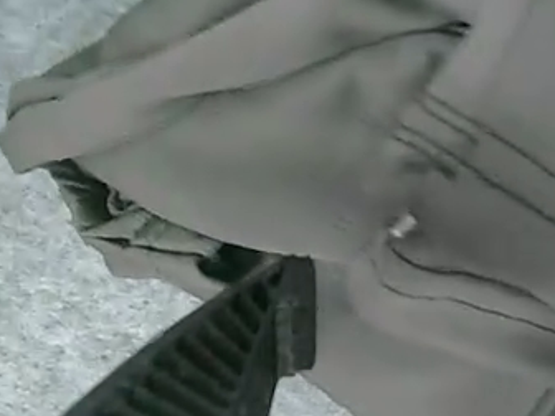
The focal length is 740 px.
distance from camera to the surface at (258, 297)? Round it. 5 inches
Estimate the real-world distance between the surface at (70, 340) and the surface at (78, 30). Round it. 4 inches
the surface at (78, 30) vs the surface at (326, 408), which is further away the surface at (326, 408)
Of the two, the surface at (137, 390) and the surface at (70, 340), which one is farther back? the surface at (70, 340)
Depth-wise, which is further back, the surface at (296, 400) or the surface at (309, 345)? the surface at (296, 400)
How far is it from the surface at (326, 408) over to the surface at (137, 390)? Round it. 5 inches
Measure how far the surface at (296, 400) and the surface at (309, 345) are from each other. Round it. 4 inches
